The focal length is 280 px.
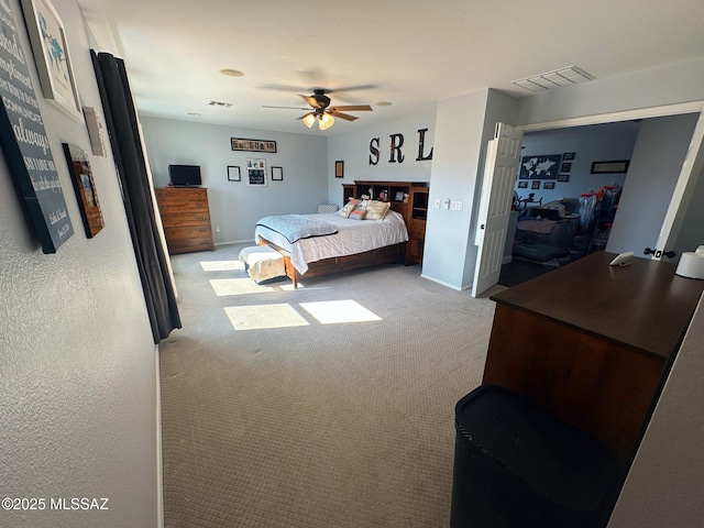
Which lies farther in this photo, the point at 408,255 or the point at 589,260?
the point at 408,255

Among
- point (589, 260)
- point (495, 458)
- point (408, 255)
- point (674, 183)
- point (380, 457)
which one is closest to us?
point (495, 458)

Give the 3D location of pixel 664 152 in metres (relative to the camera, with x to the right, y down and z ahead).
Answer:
(3.45, -1.23, 3.11)

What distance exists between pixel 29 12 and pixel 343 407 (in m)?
2.10

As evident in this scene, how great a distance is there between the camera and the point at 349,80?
290 centimetres

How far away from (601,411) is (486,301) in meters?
2.47

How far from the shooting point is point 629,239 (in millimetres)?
3449

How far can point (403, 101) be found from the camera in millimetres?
3691

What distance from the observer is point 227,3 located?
1671 mm

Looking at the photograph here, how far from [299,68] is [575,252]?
602 centimetres

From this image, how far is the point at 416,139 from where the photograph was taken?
4.70 metres

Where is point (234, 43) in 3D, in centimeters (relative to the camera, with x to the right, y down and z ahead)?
(-89, -168, 215)

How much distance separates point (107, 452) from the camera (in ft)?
2.52

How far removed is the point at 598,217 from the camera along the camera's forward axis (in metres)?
5.96

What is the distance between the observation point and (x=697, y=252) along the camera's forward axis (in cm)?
166

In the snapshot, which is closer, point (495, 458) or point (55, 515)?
point (55, 515)

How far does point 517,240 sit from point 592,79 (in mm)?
3643

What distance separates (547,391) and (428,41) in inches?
92.1

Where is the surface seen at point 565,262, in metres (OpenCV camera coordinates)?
(3.69, -0.03, 4.86)

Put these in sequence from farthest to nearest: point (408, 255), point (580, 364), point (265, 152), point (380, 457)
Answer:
point (265, 152), point (408, 255), point (380, 457), point (580, 364)

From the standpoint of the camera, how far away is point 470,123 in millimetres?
3334

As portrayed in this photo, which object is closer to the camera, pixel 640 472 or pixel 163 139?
pixel 640 472

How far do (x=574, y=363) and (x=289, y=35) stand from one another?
8.50ft
